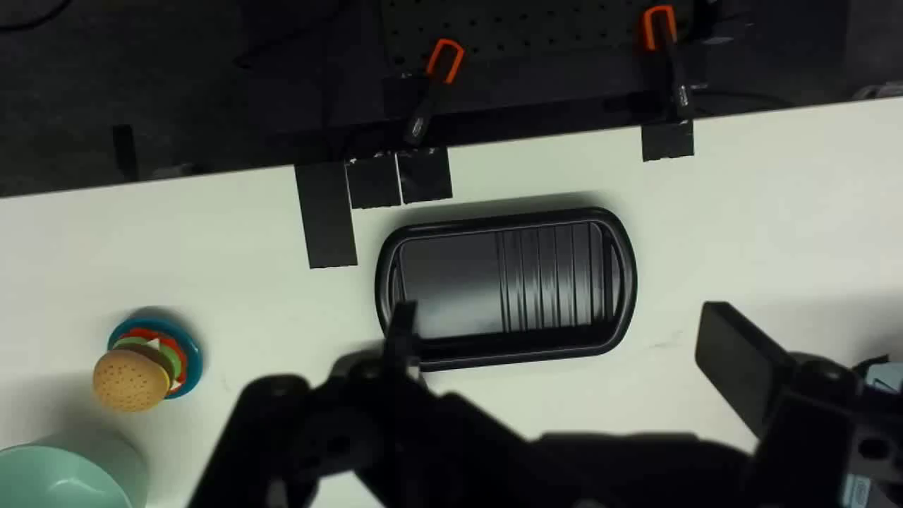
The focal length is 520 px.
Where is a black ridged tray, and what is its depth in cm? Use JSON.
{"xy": [508, 355], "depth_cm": 52.7}
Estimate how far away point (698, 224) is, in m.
0.532
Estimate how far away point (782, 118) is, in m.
0.508
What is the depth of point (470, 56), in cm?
52.1
